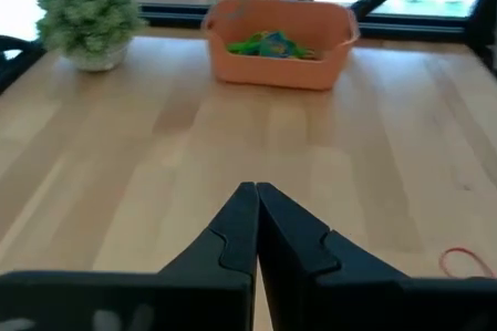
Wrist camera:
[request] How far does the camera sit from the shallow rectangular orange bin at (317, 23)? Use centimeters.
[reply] 56.0 cm
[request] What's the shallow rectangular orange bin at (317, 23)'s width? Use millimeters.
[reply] 185 mm
